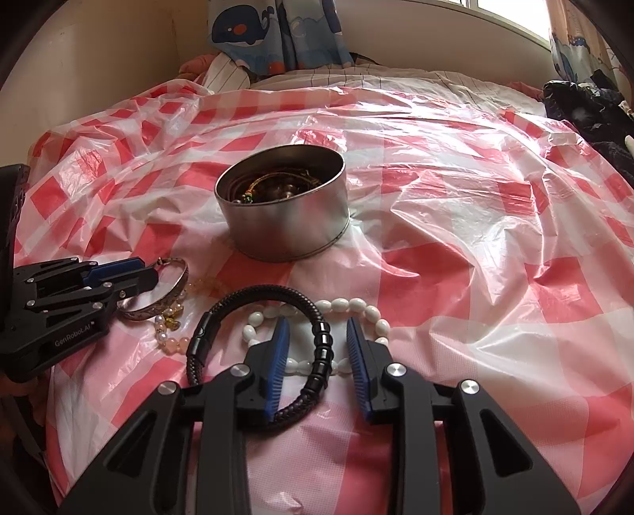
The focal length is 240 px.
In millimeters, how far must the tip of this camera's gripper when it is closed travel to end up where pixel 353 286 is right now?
34

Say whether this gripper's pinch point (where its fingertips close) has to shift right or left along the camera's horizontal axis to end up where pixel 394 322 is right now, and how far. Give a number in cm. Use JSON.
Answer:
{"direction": "right", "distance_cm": 4.0}

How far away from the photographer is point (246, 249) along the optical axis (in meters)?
0.17

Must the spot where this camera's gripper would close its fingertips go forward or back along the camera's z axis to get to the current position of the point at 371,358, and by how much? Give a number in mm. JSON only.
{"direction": "back", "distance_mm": 41}

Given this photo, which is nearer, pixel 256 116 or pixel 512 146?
pixel 512 146

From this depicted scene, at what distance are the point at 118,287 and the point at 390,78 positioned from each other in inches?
33.57

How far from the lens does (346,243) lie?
168 mm

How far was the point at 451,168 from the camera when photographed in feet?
0.66

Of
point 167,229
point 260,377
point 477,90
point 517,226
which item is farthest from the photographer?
point 477,90

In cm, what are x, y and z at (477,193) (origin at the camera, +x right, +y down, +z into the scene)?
(13.8, -6.2, 17.3)

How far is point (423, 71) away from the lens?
641 millimetres

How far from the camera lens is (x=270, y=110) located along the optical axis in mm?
465

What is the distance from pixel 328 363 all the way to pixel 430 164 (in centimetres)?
21.2

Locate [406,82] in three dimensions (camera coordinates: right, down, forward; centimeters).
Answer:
(27.1, -56.2, 55.6)

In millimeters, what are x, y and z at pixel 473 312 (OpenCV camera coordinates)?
(82, 25, 109)

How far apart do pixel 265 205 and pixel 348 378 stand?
10.2 cm

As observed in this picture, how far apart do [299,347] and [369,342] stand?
0.132ft

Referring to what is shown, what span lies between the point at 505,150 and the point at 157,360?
1.354ft

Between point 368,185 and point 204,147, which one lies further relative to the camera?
point 204,147

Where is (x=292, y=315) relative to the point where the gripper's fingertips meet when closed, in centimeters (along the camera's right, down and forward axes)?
(-1.6, -0.9, 0.5)

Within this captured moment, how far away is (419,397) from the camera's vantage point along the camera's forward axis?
2.57 inches

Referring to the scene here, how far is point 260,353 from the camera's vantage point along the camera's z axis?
92 mm

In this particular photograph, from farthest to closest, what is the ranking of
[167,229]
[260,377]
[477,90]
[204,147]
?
[477,90] → [204,147] → [167,229] → [260,377]

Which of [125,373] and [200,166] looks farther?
[200,166]

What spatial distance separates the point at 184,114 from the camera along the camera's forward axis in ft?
1.49

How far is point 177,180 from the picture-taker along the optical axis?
23.1 centimetres
